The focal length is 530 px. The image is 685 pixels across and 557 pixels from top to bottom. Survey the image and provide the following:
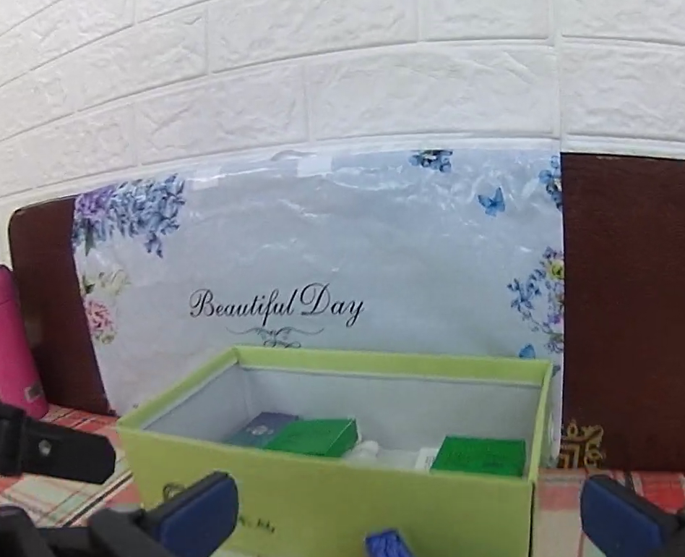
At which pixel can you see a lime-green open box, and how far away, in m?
(334, 515), 0.284 m

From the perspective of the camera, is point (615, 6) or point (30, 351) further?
point (30, 351)

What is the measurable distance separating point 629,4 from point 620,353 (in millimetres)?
267

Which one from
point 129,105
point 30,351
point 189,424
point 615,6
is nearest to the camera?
point 615,6

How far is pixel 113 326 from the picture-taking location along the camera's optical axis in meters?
0.541

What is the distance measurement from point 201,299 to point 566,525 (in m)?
0.362

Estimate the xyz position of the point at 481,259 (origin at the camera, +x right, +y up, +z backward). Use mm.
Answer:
(100, 15, -382)

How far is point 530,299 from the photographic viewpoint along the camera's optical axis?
14.74 inches

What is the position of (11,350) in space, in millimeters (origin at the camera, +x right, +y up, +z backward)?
(-412, -74, -569)

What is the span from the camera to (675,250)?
327mm

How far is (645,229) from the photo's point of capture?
334mm

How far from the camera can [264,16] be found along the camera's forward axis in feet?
1.427

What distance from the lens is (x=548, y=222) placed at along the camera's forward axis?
0.360m

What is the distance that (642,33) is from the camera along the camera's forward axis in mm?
325

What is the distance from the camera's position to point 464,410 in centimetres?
40.1

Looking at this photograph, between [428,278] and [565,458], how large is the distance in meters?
0.183

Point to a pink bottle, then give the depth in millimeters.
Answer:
(5,341), 565 millimeters

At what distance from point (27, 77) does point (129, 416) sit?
48.5cm

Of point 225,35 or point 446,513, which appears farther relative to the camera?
point 225,35
